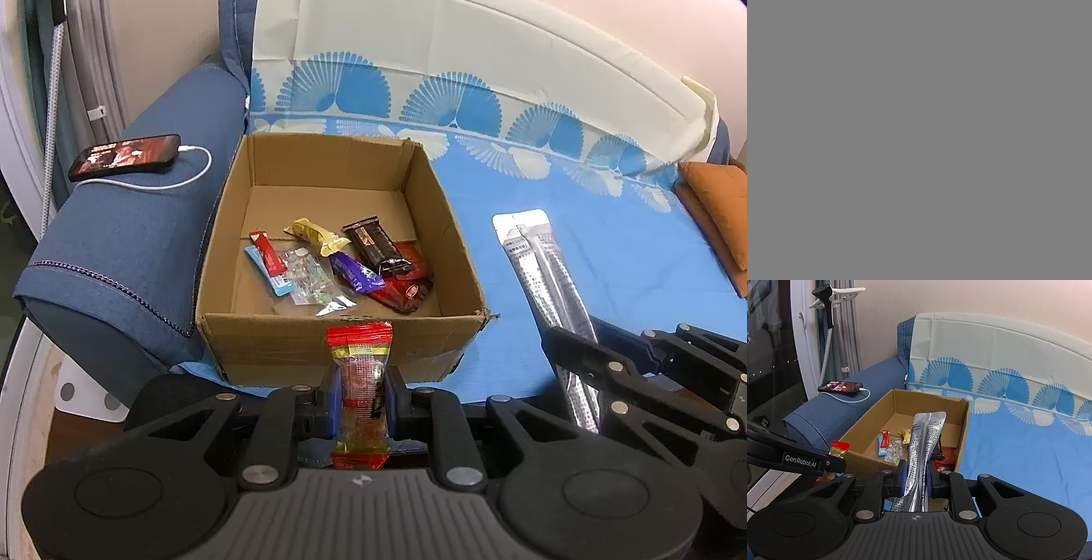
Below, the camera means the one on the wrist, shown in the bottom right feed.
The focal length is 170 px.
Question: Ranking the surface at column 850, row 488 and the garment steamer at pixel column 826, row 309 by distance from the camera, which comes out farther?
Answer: The garment steamer at pixel column 826, row 309.

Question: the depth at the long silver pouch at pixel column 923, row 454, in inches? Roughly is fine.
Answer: Around 5 inches.

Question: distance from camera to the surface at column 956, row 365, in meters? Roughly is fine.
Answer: Around 0.79 meters.

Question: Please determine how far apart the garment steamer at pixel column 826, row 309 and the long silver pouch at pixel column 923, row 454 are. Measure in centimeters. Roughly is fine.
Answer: Around 95 centimeters.

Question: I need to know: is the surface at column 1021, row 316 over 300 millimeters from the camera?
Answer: Yes.

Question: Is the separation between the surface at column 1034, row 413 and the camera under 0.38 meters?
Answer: No.

